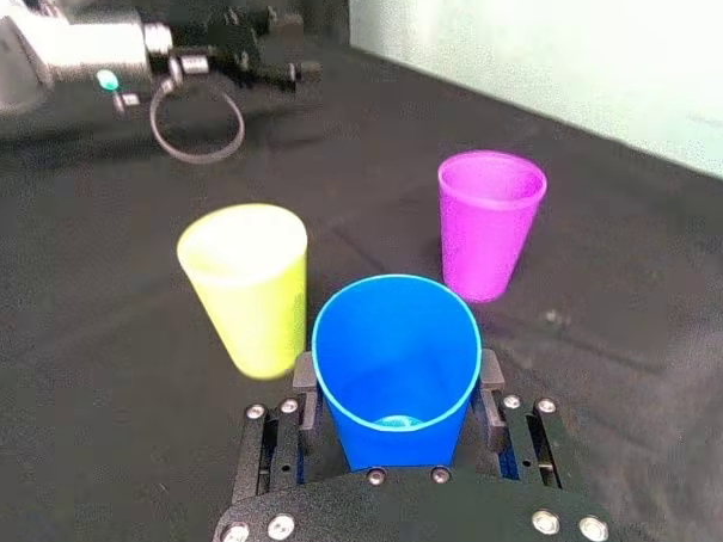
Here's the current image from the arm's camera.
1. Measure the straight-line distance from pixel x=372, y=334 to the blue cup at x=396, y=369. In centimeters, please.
That's roughly 3 cm.
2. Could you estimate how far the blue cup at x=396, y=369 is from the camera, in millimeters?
It's about 217 mm away.
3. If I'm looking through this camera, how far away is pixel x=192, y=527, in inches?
Depth: 8 in.
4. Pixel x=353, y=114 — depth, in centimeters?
Depth: 58 cm.
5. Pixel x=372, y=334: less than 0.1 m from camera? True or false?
false
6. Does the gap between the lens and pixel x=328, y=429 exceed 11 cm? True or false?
true
